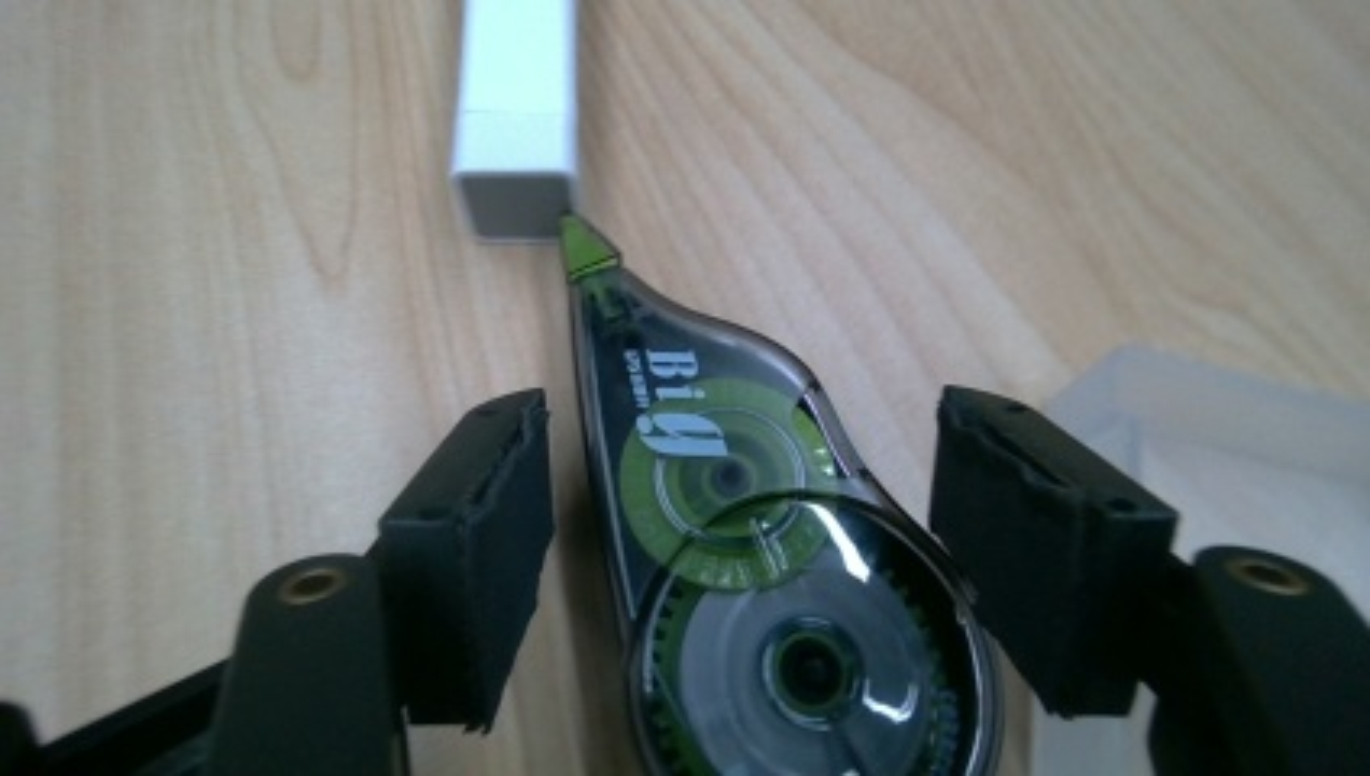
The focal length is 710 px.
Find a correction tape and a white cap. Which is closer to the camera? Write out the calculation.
Correction tape: at (760, 567), depth ~ 9.1 cm
White cap: at (515, 121), depth ~ 11.2 cm
Depths: 9.1 < 11.2
Closer to the camera: correction tape
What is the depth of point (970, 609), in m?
0.081
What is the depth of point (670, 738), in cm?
7.4
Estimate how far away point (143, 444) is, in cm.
10.5
